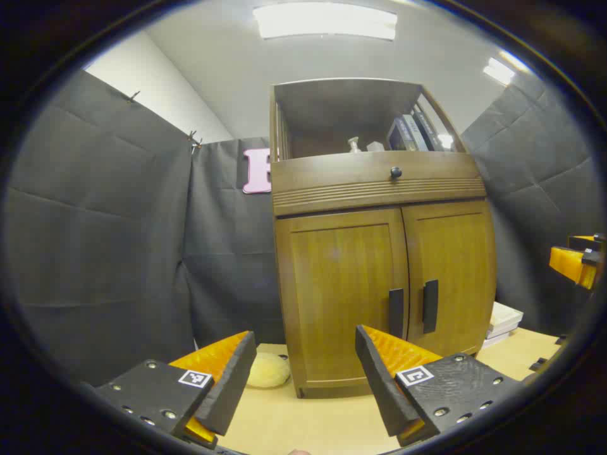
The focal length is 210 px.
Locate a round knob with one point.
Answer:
(396,172)

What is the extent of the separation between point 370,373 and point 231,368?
0.071 metres

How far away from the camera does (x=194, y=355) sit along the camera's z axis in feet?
0.254

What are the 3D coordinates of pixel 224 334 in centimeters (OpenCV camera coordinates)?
(-33.1, 51.2, 69.5)

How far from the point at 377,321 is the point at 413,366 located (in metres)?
0.198

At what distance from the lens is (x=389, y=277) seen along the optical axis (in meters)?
0.246

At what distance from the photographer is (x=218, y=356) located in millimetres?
83

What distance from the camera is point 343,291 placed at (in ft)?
0.818

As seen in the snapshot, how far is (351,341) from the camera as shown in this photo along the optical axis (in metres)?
0.239

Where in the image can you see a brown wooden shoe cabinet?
(379, 190)

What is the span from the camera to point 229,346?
96 millimetres

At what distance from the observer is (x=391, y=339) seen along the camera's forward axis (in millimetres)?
98

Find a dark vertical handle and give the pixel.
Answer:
[396,313]

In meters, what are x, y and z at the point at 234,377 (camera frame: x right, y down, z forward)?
(-0.034, 0.085, 0.070)

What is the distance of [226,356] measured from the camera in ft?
0.274
